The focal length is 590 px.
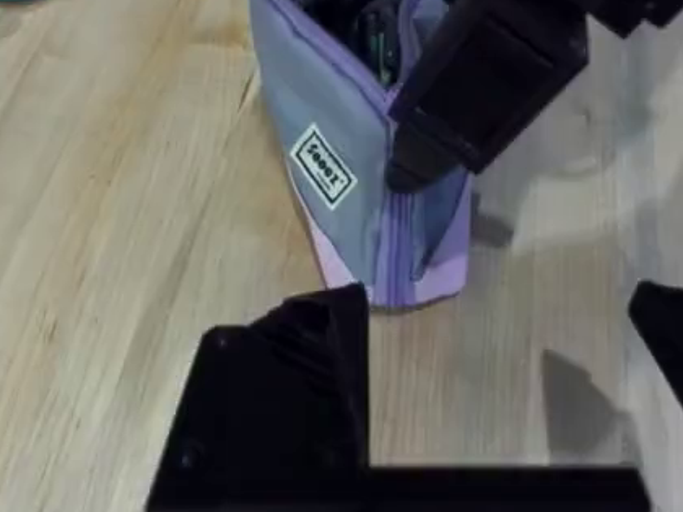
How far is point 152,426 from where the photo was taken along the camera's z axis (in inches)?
11.13

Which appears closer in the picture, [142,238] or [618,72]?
[142,238]

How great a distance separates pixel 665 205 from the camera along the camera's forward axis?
0.334m

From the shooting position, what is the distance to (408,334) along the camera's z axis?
0.301 meters

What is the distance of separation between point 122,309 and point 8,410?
2.67 inches

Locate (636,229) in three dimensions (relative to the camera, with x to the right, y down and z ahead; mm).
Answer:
(166, -15, 327)

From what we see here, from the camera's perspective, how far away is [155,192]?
33.8 cm

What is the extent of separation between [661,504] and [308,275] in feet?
0.658

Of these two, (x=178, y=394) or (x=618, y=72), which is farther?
(x=618, y=72)

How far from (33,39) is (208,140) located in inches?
5.62

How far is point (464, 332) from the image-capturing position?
30.1 centimetres

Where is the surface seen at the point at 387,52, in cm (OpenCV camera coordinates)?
(2.6, -11.5, 33.3)

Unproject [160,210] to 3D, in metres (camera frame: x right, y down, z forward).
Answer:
(-0.100, -0.025, 0.333)

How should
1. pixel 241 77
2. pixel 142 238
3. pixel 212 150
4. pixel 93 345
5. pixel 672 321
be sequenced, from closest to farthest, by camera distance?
pixel 672 321, pixel 93 345, pixel 142 238, pixel 212 150, pixel 241 77

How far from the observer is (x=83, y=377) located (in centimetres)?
29.3

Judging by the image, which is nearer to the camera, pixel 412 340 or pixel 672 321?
pixel 672 321

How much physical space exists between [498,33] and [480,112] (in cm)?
2.7

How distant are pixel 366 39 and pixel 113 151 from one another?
161mm

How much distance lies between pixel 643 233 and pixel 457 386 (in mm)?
141

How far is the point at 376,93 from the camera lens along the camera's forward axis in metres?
0.246

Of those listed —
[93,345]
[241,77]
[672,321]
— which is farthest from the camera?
[241,77]

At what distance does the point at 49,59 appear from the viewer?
381mm

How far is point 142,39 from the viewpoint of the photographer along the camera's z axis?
1.272 feet
